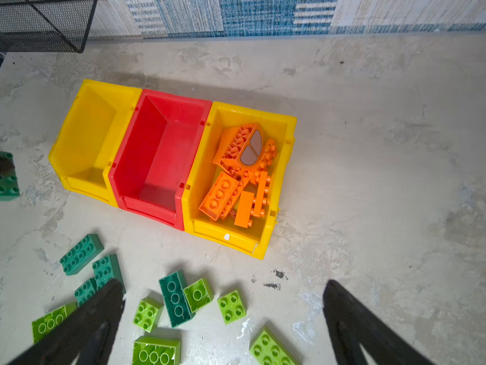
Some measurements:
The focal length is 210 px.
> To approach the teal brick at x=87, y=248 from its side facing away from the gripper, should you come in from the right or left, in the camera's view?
left
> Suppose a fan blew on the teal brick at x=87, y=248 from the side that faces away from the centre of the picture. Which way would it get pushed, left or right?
right
